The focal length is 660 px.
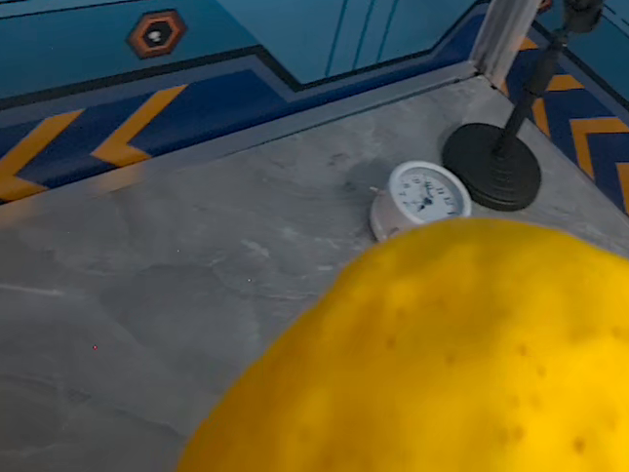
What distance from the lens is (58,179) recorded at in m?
0.615

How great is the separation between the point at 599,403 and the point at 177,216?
55.2 centimetres

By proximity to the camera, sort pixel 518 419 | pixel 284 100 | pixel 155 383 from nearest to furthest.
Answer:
pixel 518 419 → pixel 155 383 → pixel 284 100

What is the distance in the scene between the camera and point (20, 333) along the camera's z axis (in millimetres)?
517

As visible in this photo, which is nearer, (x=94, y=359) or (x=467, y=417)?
(x=467, y=417)

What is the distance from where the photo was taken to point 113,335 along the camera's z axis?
52.5 cm

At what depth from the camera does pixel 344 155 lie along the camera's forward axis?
67.4 cm

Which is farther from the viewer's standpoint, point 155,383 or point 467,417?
point 155,383

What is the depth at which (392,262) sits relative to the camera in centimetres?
7.7

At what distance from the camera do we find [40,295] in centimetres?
53.4

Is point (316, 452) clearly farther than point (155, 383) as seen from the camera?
No

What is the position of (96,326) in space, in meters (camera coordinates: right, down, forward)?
(-0.139, 0.052, 0.527)

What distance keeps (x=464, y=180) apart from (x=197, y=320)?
28.3cm

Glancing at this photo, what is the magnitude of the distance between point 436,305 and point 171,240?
524 mm

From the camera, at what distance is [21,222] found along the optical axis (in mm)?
567

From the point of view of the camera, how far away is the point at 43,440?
479mm

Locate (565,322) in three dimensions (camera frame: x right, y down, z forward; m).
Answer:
(0.025, 0.008, 0.064)

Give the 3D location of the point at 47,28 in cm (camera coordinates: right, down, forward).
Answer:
(-17.6, -13.7, 50.3)

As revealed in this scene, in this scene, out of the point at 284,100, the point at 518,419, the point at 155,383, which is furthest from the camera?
the point at 284,100

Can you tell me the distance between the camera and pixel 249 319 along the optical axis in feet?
1.798

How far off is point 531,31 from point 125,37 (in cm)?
50.4

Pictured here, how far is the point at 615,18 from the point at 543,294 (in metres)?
0.750
